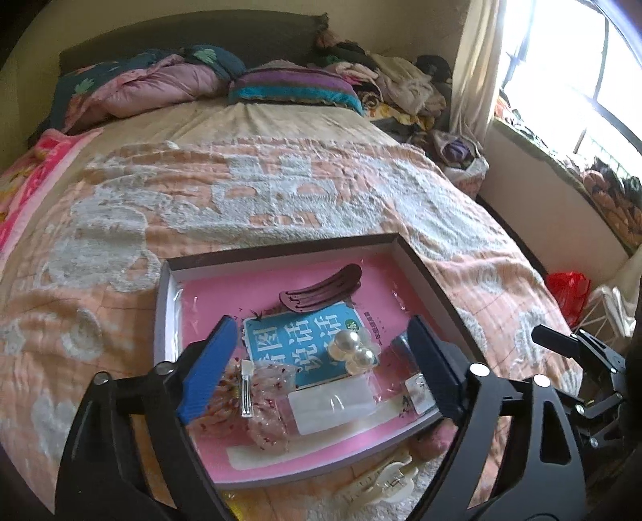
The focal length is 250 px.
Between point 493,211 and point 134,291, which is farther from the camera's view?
point 493,211

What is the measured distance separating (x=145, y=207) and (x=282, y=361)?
329 millimetres

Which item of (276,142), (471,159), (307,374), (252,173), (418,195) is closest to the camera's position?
(307,374)

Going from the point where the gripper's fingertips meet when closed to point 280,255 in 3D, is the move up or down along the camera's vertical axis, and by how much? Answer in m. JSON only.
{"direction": "up", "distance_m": 0.035}

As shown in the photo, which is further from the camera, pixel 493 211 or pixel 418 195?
pixel 493 211

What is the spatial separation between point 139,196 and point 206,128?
1.260ft

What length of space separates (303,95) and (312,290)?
973 millimetres

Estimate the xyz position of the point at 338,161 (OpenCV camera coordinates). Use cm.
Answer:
(4.1, -21.9, 54.8)

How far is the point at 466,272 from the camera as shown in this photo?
339 millimetres

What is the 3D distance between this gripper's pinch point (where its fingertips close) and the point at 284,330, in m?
0.12

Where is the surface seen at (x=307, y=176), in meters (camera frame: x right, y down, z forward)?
(-0.027, -0.159, 0.476)

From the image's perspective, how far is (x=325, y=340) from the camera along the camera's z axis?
0.24m

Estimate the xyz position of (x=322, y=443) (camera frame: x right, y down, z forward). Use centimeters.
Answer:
(0.1, 15.8, 16.5)

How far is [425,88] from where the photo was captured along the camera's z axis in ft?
4.40

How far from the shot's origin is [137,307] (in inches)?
8.50

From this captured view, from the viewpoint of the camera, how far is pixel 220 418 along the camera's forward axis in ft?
0.49

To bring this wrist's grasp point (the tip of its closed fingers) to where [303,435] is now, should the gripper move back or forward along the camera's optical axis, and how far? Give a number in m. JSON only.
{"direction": "forward", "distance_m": 0.028}

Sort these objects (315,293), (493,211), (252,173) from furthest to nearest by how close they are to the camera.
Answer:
(493,211) → (252,173) → (315,293)

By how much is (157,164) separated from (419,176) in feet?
2.03

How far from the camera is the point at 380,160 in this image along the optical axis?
1.996 feet

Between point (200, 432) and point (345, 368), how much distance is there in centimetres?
14.8

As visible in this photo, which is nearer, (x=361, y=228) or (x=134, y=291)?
(x=134, y=291)

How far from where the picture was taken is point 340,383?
0.19 meters

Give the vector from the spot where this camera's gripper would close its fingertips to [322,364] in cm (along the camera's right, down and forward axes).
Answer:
(0.2, 6.9, 8.9)

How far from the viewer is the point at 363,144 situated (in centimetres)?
62.3

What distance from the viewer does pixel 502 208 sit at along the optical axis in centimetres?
141.1

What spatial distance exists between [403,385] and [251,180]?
40.2cm
